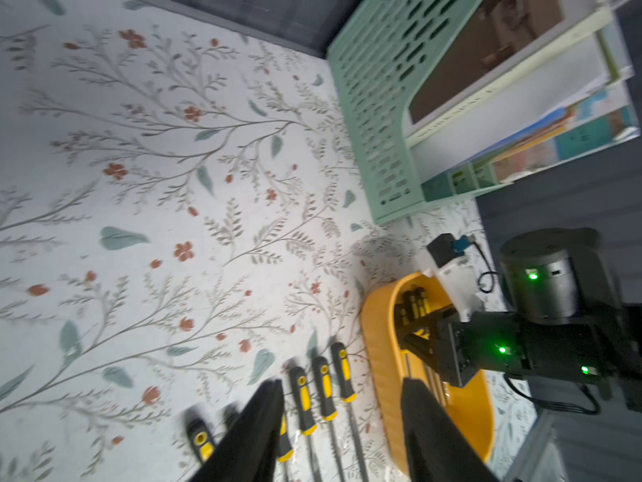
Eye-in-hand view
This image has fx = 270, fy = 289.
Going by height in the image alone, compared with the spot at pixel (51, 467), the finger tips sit higher.
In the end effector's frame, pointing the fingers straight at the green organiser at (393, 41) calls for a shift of 65 millimeters right and 140 millimeters up.
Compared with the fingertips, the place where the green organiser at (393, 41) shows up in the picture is higher.
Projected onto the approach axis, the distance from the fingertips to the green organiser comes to 316 millimeters.
